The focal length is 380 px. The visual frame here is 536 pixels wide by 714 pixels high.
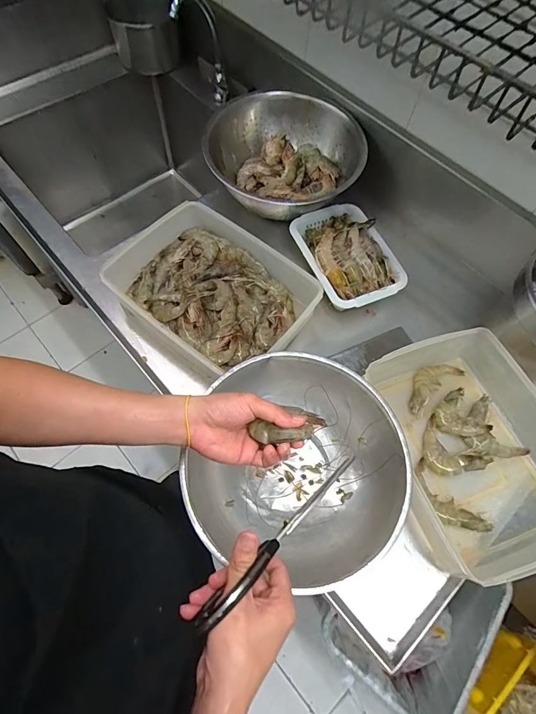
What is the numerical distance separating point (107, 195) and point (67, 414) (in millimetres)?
1155

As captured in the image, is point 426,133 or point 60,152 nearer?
point 426,133

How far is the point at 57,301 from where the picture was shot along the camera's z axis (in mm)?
1672

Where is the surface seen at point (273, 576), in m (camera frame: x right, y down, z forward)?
(0.006, 0.232, 0.398)

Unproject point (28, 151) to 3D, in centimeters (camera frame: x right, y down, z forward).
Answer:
(-69.6, -59.7, 109.7)

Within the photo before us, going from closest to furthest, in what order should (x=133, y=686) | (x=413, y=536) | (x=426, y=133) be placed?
1. (x=133, y=686)
2. (x=413, y=536)
3. (x=426, y=133)

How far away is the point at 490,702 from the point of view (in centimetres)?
91.8

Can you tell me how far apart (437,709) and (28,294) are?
197.2 centimetres

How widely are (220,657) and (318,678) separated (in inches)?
44.52

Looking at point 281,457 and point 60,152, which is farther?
point 60,152

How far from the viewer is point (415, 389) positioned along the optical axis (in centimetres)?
68.3

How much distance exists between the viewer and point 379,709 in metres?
1.105

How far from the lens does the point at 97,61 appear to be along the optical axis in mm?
1091

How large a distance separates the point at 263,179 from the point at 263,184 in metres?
0.014

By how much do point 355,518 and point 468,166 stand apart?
0.694 meters

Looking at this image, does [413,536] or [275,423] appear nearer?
[275,423]

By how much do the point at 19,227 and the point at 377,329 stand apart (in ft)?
3.963

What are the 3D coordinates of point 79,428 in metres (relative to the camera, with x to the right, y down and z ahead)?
(-0.204, 0.077, 0.409)

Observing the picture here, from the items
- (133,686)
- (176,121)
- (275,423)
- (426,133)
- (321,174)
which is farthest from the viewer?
(176,121)

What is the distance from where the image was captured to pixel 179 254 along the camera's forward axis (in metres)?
0.756

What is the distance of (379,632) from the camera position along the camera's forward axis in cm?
54.0

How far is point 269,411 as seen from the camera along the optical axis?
1.431 ft

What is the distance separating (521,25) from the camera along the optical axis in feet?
1.498
